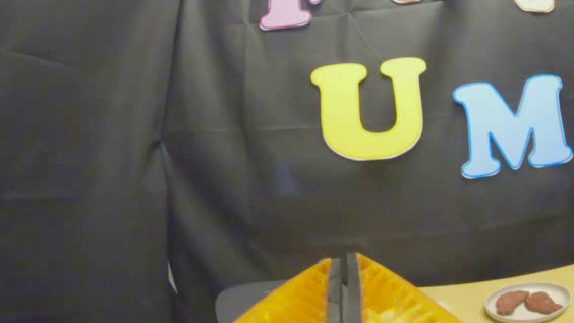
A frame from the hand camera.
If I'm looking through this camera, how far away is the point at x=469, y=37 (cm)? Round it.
88 cm.
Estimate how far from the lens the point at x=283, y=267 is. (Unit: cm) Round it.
105 cm.
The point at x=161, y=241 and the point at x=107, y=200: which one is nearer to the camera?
The point at x=107, y=200.
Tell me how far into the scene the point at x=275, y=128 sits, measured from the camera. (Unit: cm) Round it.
107 cm.
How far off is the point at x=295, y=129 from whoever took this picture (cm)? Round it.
105 cm.
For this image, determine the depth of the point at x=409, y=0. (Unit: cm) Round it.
96 cm.
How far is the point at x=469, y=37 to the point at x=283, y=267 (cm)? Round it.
108 cm.
